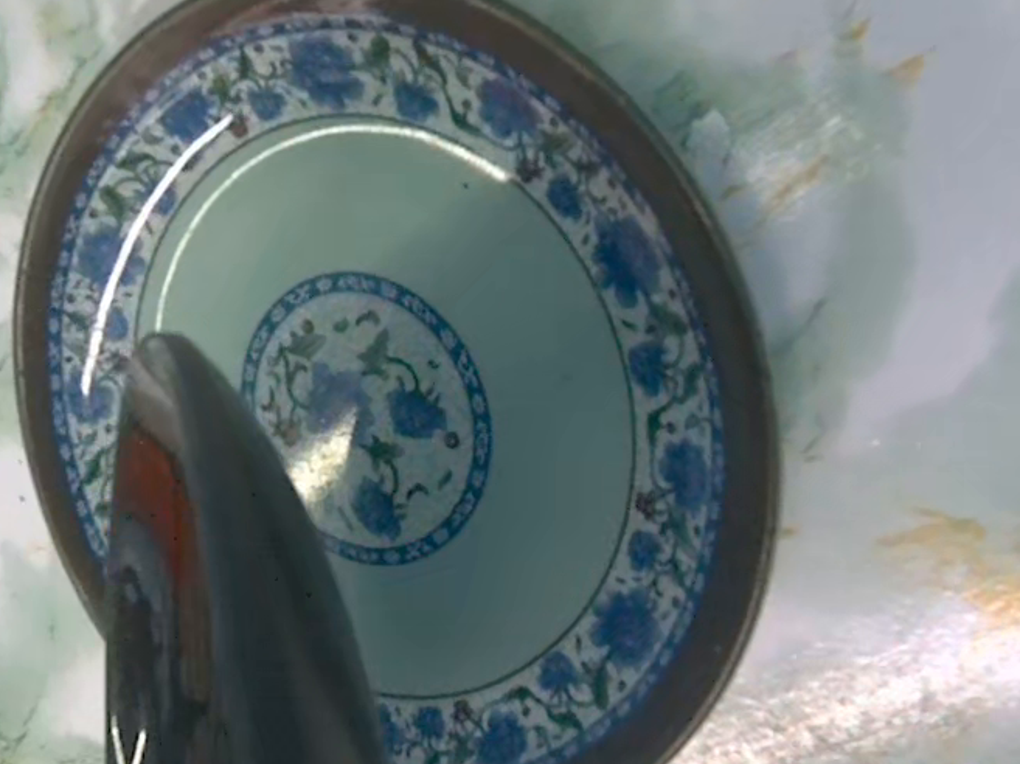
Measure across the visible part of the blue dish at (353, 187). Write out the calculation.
True size ~ 14.5 cm
Edges: (67, 129), (745, 633)
Apparent size = sqrt((745 - 67)**2 + (633 - 129)**2) = 845 px
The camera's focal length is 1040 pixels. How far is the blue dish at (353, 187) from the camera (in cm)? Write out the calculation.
Distance = focal length * true size / apparent size = 1040 * 14.5 / 845 = 17.8 cm
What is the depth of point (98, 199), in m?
0.201
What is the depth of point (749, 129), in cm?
16.0
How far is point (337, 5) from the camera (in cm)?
16.8
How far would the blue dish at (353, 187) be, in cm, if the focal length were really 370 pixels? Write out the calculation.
Distance = focal length * true size / apparent size = 370 * 14.5 / 845 = 6.3 cm
